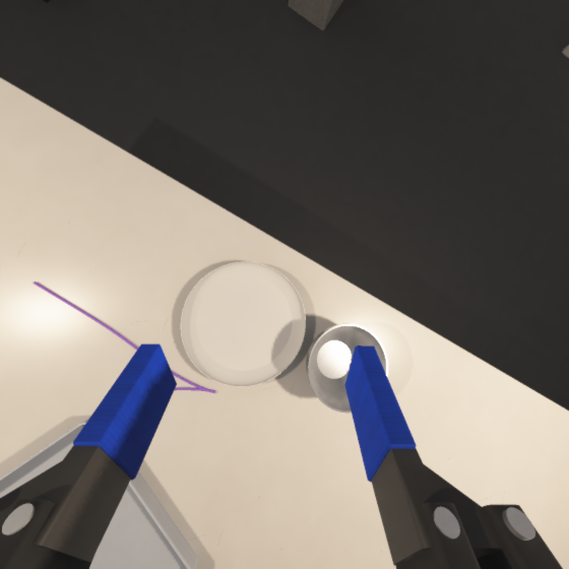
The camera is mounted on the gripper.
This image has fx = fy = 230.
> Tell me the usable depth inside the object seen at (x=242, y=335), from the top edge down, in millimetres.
Around 17 millimeters
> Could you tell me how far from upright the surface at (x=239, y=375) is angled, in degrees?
Around 62 deg
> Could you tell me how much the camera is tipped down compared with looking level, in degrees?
Around 78 deg
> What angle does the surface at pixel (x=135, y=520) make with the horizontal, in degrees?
Around 0 deg
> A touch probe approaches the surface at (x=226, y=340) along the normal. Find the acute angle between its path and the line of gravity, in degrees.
Around 0 deg
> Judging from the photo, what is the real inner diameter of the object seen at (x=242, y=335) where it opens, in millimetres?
Around 216 millimeters
